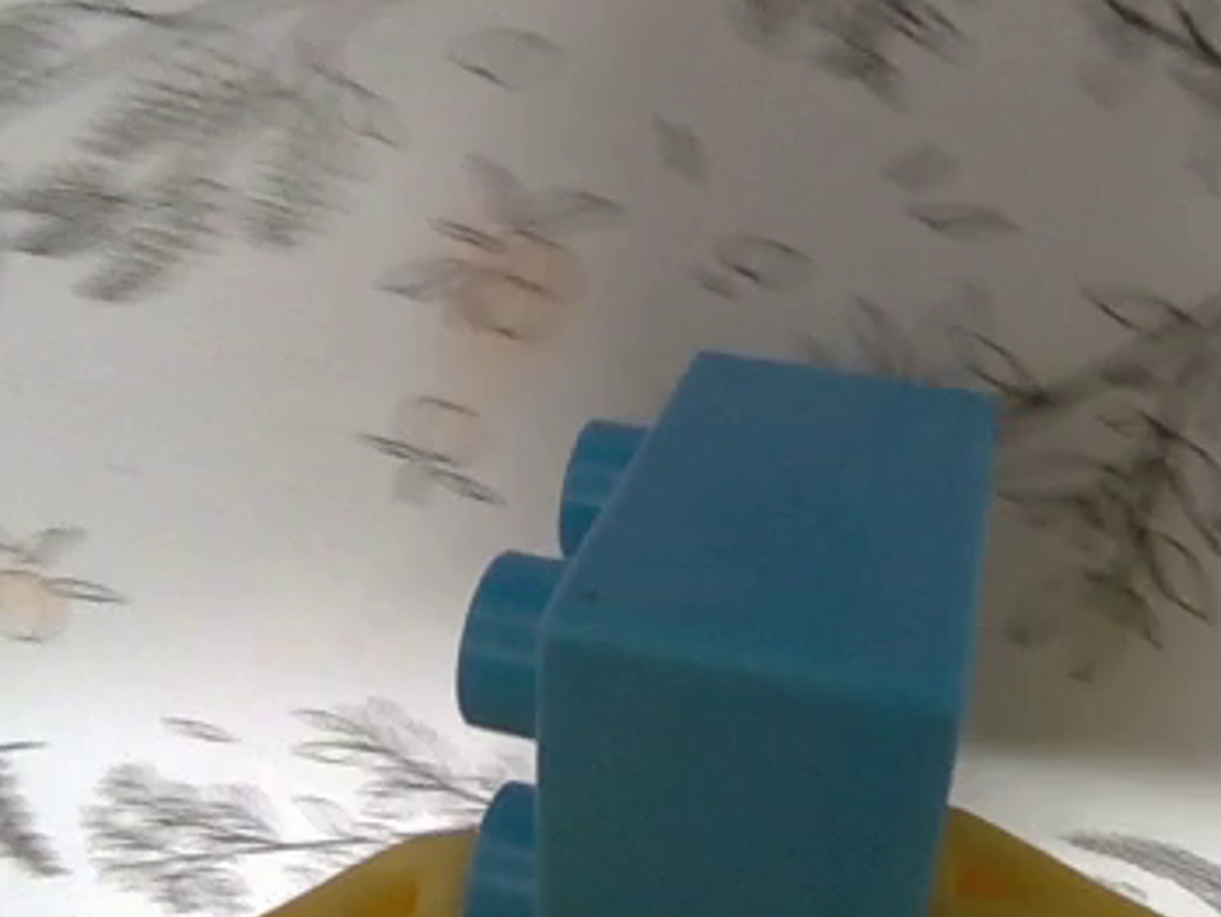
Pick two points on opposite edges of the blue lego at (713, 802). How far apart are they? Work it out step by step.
Real size ≈ 2.0 cm
Edge pixels: (542, 778), (940, 835)
Size in pixels = √((940 - 542)² + (835 - 778)²) = 402 px
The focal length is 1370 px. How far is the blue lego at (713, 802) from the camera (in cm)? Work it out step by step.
Depth = focal length × real size / size in pixels = 1370 × 2.0 / 402 = 6.8 cm
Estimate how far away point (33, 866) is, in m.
0.144
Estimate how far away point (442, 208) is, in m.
0.104
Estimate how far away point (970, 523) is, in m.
0.074
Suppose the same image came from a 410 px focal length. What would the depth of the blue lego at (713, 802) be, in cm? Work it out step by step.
Depth = focal length × real size / size in pixels = 410 × 2.0 / 402 = 2.0 cm
